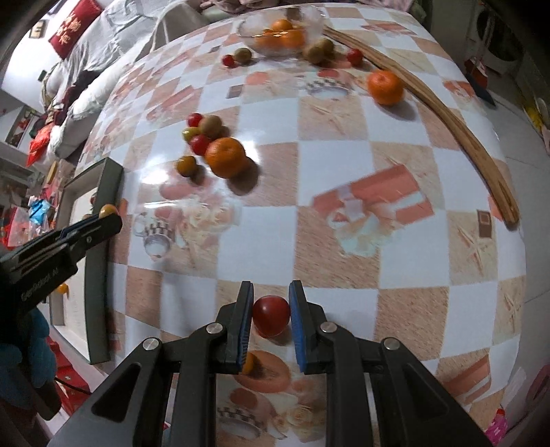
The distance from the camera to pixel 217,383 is 15.7 centimetres.
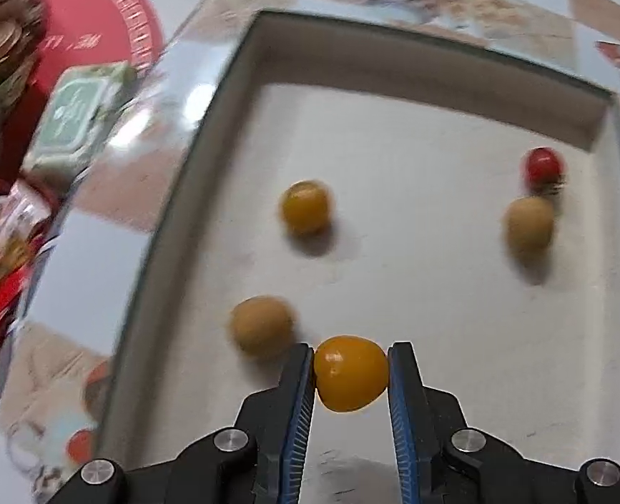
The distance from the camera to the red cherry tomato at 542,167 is 19.3 centimetres.
